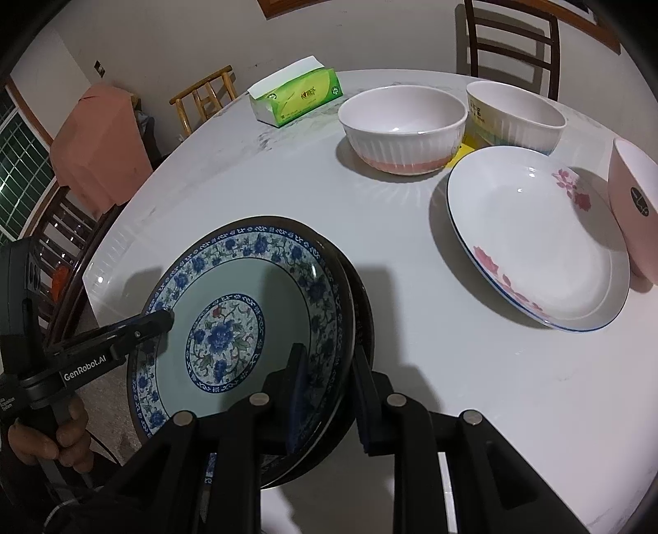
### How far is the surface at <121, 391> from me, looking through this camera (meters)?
Approximately 0.193 m

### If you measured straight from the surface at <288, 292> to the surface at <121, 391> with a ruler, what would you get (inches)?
Approximately 9.2 in

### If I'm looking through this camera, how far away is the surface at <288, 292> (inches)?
Approximately 6.4 in

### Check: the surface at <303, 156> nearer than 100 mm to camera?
No

